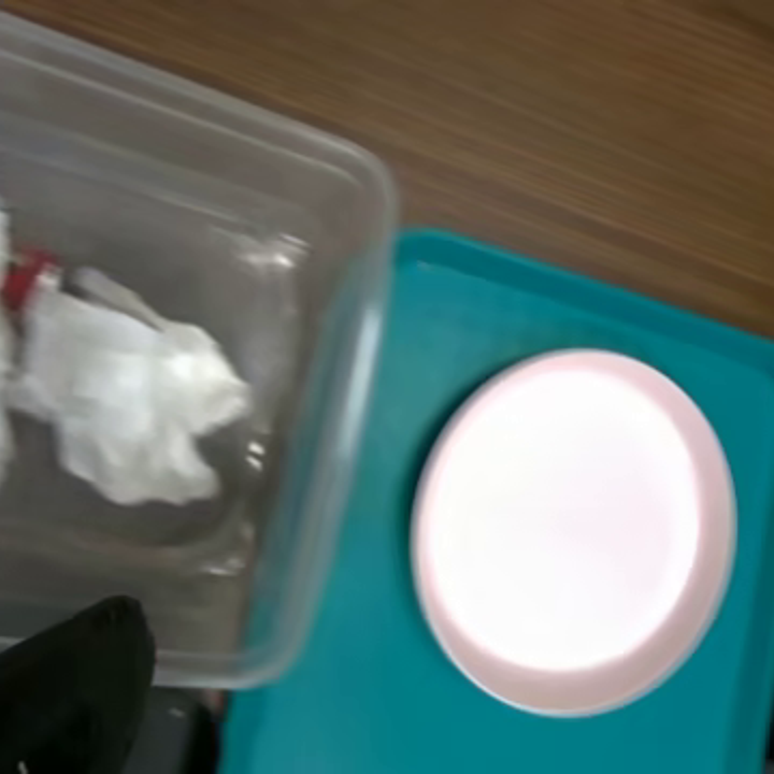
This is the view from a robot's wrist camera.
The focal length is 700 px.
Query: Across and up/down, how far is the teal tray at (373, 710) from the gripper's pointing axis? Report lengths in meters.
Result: To center the teal tray at (373, 710) on the tool axis, the gripper moves 0.055 m to the left and 0.218 m down.
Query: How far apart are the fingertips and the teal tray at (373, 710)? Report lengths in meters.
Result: 0.279 m from the fingertips.
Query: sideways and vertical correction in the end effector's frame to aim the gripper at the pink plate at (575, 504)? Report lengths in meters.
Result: Move the gripper 0.048 m to the right and 0.154 m down.
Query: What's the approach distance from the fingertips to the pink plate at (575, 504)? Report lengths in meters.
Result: Close to 0.246 m.
